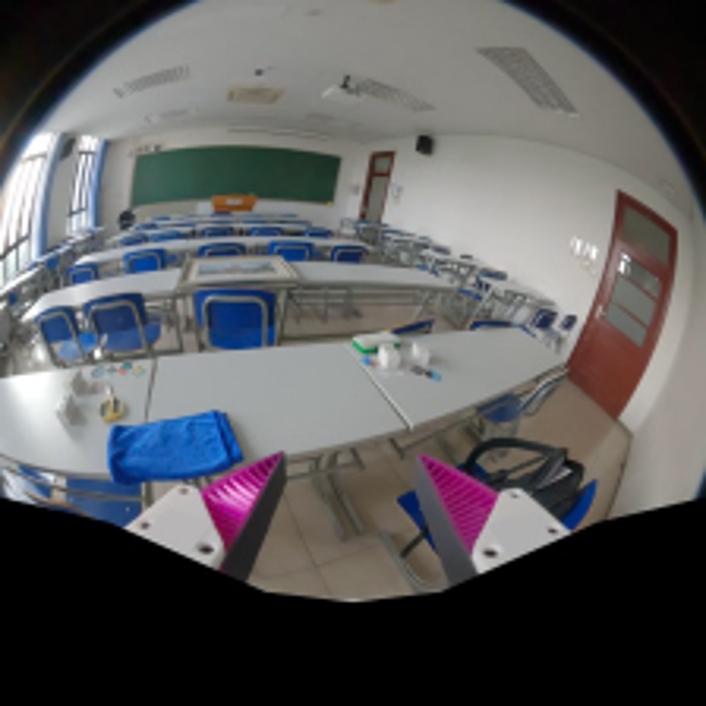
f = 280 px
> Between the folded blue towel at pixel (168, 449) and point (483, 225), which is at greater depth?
point (483, 225)
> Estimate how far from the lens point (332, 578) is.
85 cm
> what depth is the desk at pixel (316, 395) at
67 cm
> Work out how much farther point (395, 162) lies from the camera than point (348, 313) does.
231 cm
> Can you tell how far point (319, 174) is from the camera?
627 cm
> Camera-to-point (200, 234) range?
247 cm
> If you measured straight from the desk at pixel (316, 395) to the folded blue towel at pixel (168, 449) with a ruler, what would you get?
38 cm
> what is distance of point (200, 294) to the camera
105 cm
